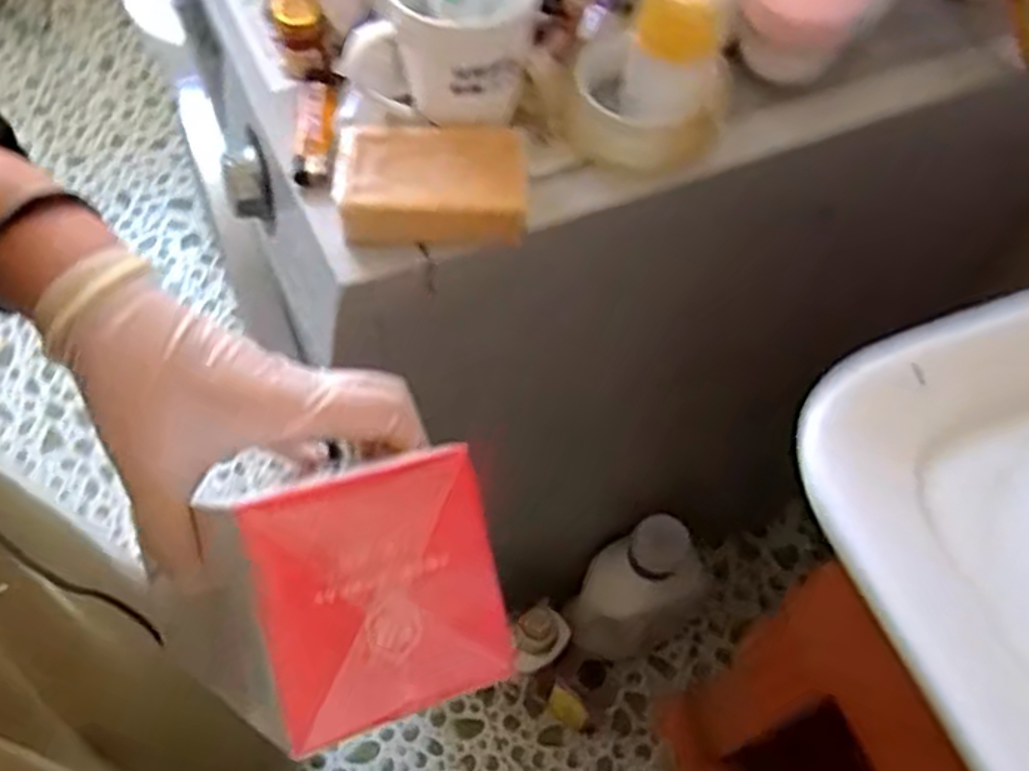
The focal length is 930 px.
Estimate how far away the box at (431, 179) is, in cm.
52.9
